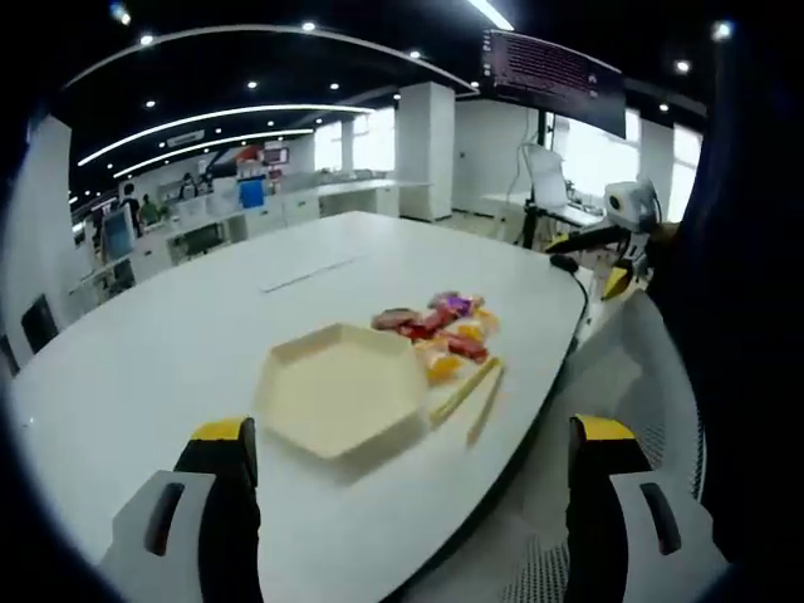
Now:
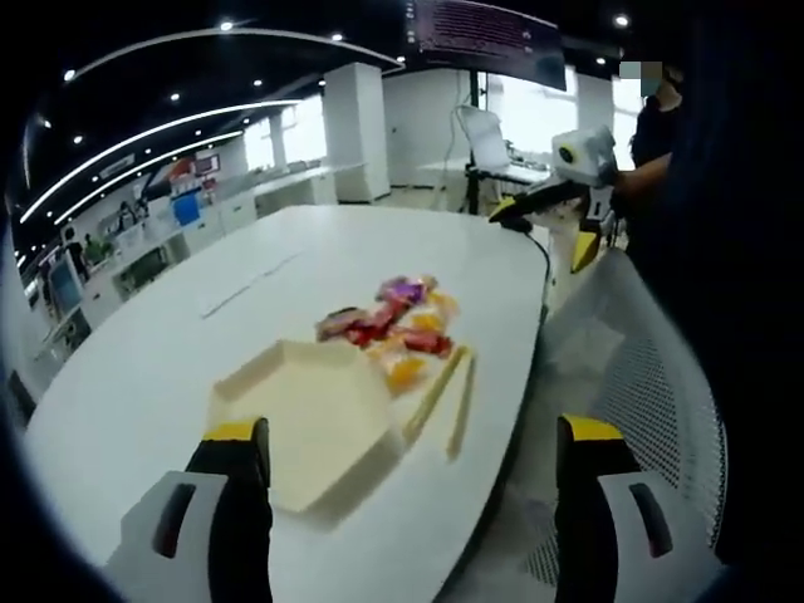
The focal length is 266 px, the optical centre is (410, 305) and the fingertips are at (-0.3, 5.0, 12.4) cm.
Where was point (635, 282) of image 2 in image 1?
[657, 325]
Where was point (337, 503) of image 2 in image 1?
[361, 462]
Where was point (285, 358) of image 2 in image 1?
[342, 338]
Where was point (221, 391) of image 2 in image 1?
[278, 355]
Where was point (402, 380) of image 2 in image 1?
[440, 374]
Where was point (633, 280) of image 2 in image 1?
[656, 324]
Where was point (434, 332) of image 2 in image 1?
[474, 341]
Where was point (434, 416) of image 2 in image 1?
[460, 409]
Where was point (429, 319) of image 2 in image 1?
[472, 330]
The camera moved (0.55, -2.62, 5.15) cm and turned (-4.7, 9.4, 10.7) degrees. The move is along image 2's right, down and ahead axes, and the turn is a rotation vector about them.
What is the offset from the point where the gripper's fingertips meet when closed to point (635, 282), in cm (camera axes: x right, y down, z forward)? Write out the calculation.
Match in image 1: (657, 325)
Lens distortion: too large to triangulate
Depth ~ 20.2 cm
Right of the camera ~ 23.4 cm
Down from the camera ~ -2.5 cm
From the fingertips = (right, down, depth) - fingertips = (23.4, -2.5, 20.2) - (-0.3, 5.0, 12.4) = (23.7, -7.5, 7.8) cm
Between the fingers? no
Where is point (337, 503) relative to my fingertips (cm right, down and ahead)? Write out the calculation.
Match in image 1: (361, 462)
Lens distortion: too large to triangulate
Depth ~ 18.2 cm
Right of the camera ~ -6.5 cm
Down from the camera ~ 17.6 cm
From the fingertips = (right, down, depth) - fingertips = (-6.5, 17.6, 18.2) - (-0.3, 5.0, 12.4) = (-6.2, 12.6, 5.8) cm
Between the fingers? no
